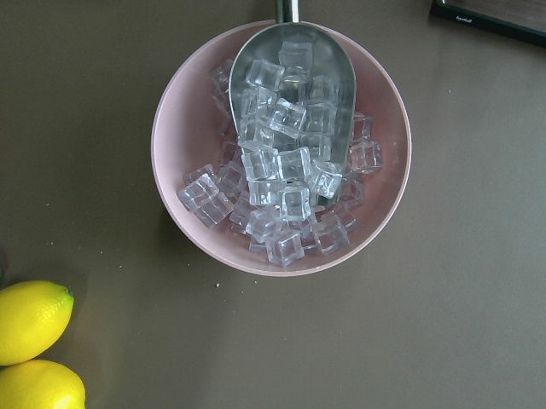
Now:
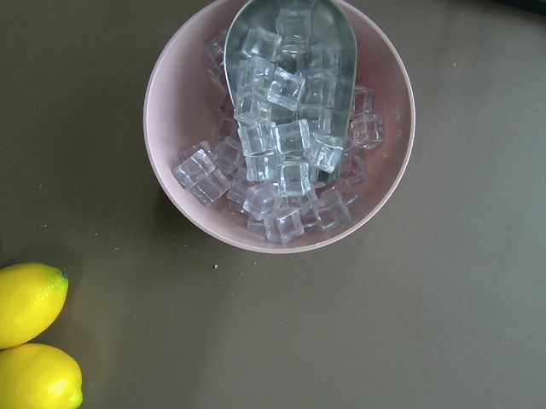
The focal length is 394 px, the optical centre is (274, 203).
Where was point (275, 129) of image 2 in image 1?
[277, 157]
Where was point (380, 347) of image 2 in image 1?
[377, 366]
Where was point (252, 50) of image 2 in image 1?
[256, 81]
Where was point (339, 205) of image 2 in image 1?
[338, 230]
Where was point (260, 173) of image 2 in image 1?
[262, 197]
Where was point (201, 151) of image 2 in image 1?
[206, 175]
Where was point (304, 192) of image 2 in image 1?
[304, 217]
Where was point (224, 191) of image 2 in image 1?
[227, 213]
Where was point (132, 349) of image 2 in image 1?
[135, 366]
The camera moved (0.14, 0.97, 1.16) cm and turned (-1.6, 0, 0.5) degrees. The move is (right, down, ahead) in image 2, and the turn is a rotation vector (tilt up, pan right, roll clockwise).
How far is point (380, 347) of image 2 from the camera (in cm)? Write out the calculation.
In image 1: (377, 366)
Lens distortion: small
Corrected for the turn = (377, 366) rotated by (1.6, 0, -0.5) degrees = (377, 352)
Shift in y = 352 - 347 = 5 px, too small to triangulate
Depth ≈ 37.8 cm
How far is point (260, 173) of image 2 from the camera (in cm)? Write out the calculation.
In image 1: (262, 197)
Lens distortion: small
Corrected for the turn = (262, 197) rotated by (1.6, 0, -0.5) degrees = (262, 186)
Shift in y = 186 - 173 = 13 px
Pixels from centre = 186 - 203 = -17 px
Depth = (focal length · move down - pixels from centre · move ahead) / shift = (394 · 0.97 - (-17) · 1.16) / 13 = (382.18 - (-19.72)) / 13 = 401.9 / 13 = 30.9 cm
